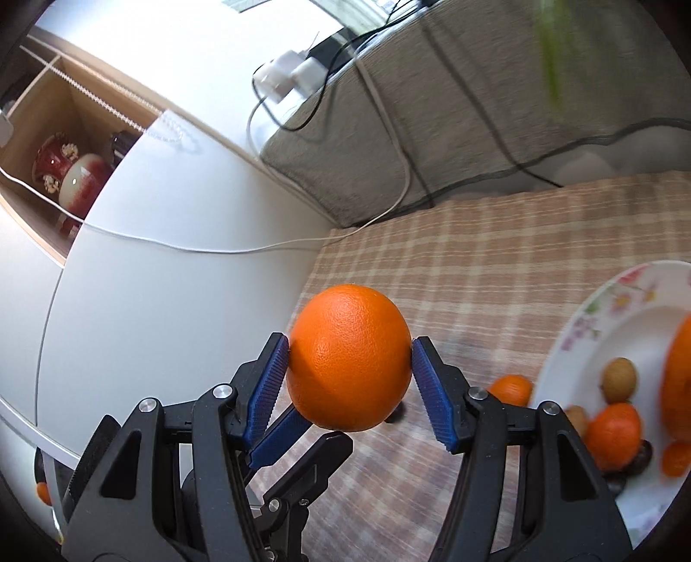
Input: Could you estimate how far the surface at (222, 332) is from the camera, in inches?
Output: 14.9 inches.
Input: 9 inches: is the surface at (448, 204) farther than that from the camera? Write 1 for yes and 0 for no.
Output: 1
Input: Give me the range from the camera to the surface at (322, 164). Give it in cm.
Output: 35.2 centimeters.
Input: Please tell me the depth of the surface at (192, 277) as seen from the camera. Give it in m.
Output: 0.354 meters.
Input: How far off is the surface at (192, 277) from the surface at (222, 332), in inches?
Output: 3.8 inches.
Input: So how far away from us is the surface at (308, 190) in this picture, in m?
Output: 0.429 meters.
